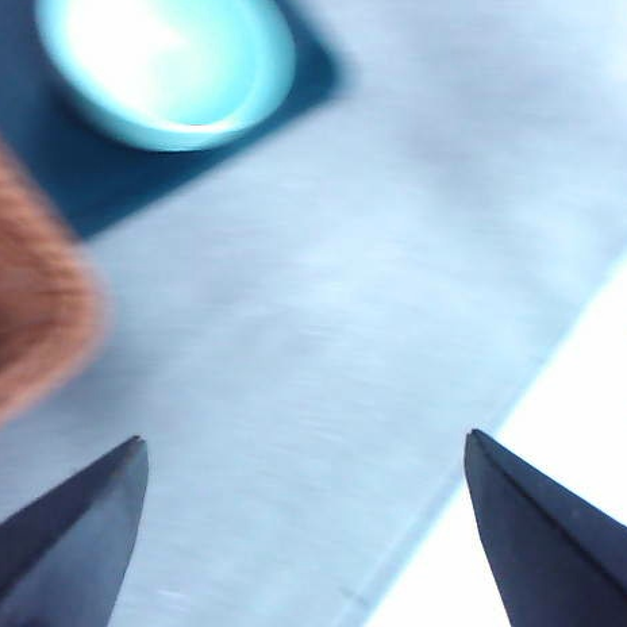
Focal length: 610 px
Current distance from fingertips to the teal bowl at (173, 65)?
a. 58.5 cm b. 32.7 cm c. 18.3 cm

b

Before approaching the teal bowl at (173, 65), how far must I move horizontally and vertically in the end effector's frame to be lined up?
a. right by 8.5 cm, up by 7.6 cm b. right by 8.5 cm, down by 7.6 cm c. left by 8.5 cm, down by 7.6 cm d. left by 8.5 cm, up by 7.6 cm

d

